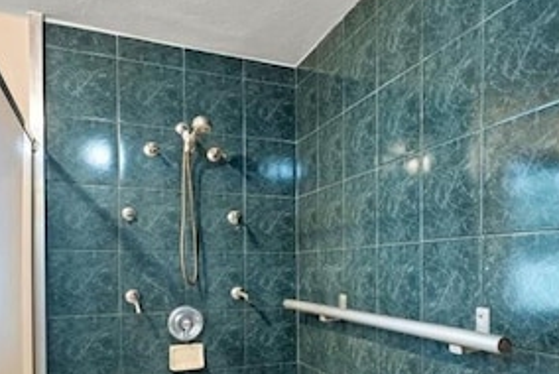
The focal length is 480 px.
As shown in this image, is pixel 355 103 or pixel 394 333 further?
pixel 355 103

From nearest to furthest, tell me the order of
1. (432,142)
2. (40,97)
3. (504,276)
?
(504,276) < (432,142) < (40,97)

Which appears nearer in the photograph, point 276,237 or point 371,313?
point 371,313

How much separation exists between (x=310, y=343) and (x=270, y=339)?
216mm

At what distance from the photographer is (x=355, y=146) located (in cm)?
183

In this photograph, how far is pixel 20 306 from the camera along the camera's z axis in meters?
1.82

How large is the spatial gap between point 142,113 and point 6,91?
0.72 meters

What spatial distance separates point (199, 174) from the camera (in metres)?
2.27

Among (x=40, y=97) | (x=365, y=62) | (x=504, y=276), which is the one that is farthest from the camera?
(x=40, y=97)

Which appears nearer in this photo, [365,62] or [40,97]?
[365,62]

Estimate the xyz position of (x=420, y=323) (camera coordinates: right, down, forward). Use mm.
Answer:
(386, 373, 1224)

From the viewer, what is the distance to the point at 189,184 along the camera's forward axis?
2230 mm

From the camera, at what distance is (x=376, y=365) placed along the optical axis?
1562 millimetres

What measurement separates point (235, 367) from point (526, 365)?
1.50 m

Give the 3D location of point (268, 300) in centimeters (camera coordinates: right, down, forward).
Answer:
(-4, 55, 228)

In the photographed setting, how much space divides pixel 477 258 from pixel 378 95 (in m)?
0.75

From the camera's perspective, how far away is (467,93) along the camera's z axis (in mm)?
1243

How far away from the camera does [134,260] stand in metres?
2.14

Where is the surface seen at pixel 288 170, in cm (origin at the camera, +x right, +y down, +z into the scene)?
(6, -6, 240)

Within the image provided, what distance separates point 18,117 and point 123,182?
1.57 ft

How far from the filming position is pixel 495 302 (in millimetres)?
1064

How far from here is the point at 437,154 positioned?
1340 millimetres

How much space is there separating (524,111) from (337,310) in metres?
0.94
